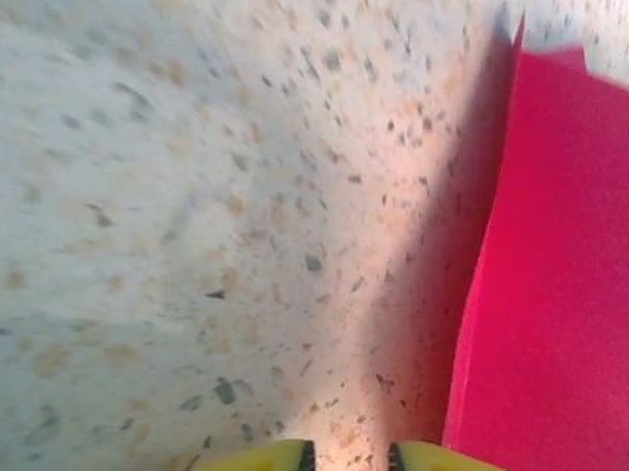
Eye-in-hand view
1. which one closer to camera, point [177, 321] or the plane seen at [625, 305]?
Should be point [177, 321].
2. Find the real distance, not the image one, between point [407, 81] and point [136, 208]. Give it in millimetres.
I'd say 61 millimetres.
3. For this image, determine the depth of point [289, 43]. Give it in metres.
It's about 0.093 metres away.
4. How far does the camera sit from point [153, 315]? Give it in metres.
That's 0.082 metres.
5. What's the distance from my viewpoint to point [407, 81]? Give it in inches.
About 4.5 inches.
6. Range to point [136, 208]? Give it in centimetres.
Close to 7.9 centimetres.
